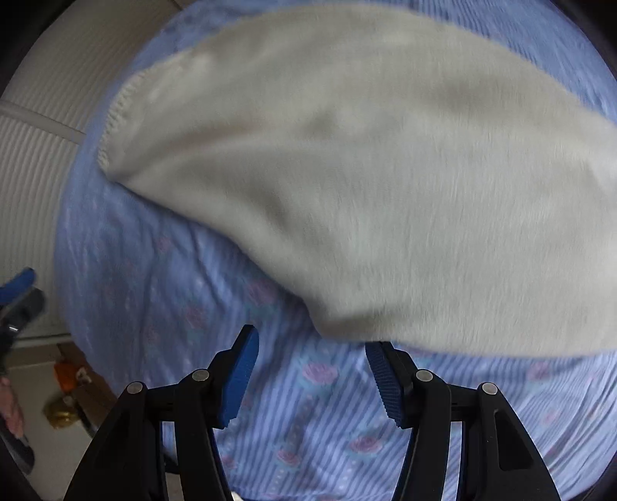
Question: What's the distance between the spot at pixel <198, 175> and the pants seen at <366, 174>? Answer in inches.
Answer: A string stretched from the spot at pixel <198, 175> to the pants seen at <366, 174> would measure 4.4 inches.

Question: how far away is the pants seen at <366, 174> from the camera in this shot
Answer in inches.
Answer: Seen from the camera, the pants seen at <366, 174> lies at a depth of 4.2 inches.

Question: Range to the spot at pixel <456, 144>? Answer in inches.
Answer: The distance between the lens and the spot at pixel <456, 144> is 3.8 inches.

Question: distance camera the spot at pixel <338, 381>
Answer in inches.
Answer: In this image, the depth of the spot at pixel <338, 381> is roughly 5.1 inches.

